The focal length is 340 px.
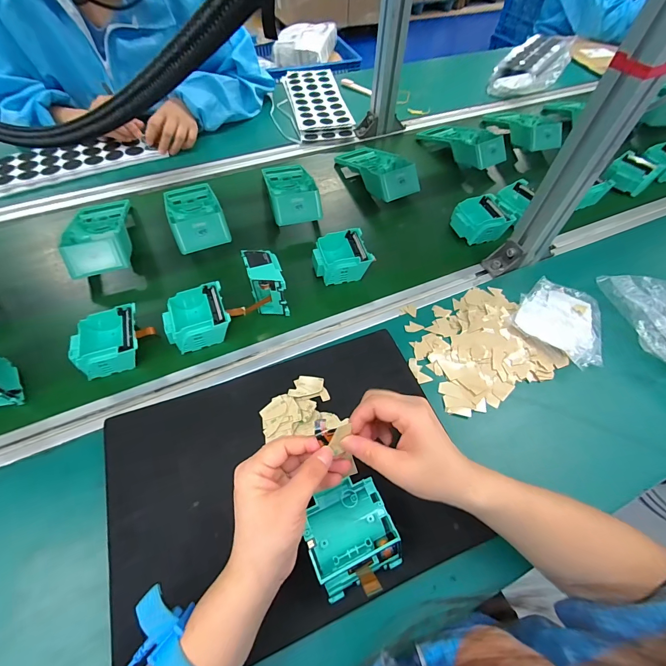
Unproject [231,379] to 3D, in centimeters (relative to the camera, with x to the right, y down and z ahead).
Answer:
(-12.1, 5.5, 40.5)

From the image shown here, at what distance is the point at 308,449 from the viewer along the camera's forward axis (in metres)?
0.276

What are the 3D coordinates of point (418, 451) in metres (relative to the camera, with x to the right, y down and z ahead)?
(0.066, 0.091, 0.262)

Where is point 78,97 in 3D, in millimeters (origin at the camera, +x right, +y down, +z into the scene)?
(-528, -489, 696)

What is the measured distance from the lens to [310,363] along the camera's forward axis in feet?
1.377

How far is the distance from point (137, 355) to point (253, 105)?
651mm

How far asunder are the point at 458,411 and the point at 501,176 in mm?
536

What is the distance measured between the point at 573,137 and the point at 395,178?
0.266 meters

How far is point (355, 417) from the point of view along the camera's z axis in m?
0.281

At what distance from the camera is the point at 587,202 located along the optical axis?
61.0cm

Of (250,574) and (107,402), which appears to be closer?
(250,574)

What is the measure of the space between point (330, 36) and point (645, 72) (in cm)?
169.7

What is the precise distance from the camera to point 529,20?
5.919 feet

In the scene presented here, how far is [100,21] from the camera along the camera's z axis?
2.077ft

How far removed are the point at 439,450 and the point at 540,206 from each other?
1.246 feet

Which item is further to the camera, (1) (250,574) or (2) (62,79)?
(2) (62,79)

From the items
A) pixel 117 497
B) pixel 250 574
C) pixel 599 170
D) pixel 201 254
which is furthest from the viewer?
pixel 201 254

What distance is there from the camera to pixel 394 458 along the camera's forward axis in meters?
0.267

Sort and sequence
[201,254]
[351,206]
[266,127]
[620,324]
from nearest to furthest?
[620,324], [201,254], [351,206], [266,127]

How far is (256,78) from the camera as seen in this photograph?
753 mm

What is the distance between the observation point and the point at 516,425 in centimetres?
40.0

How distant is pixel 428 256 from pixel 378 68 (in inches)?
16.34
